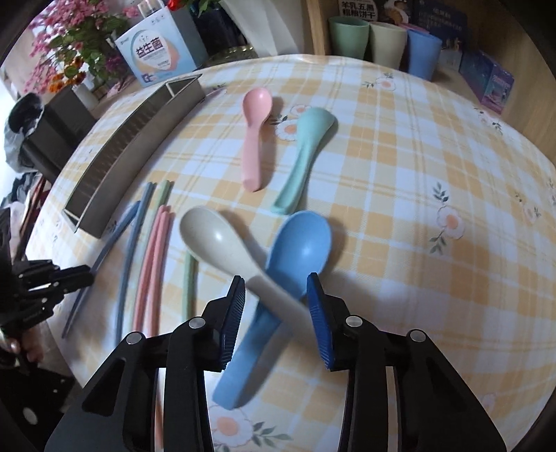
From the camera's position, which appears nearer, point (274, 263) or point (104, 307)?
point (274, 263)

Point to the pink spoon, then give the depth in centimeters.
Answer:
(255, 114), 21.8 centimeters

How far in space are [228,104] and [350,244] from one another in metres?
0.250

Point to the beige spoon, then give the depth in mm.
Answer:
[212, 236], 159 mm

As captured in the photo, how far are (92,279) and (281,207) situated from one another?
231mm

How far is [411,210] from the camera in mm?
146

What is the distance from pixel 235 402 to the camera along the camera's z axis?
0.359 ft

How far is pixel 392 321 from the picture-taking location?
11.6cm

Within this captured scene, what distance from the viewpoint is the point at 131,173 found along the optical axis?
8.91 inches

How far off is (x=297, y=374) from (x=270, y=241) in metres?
0.097

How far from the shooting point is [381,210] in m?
0.152

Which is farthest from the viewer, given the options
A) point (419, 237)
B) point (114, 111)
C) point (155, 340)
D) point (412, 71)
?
point (114, 111)

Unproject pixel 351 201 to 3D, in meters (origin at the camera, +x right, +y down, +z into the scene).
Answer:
(0.061, -0.024, 0.161)

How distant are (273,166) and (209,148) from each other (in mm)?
86

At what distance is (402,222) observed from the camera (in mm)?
144

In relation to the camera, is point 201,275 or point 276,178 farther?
point 276,178

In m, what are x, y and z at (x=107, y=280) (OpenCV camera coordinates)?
(-0.179, 0.053, 0.176)

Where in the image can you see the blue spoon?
[302, 243]

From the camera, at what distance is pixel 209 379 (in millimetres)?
123

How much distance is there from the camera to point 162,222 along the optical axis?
0.182 meters
